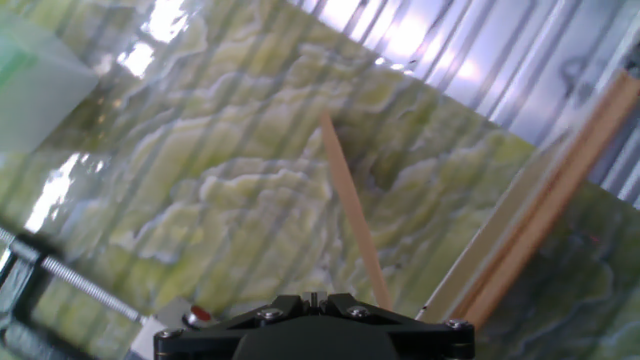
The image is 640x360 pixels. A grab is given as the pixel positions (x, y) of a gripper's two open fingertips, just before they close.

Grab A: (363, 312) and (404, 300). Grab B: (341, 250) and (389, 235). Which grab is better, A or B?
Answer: B

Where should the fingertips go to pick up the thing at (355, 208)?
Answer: [[329, 200], [365, 188]]

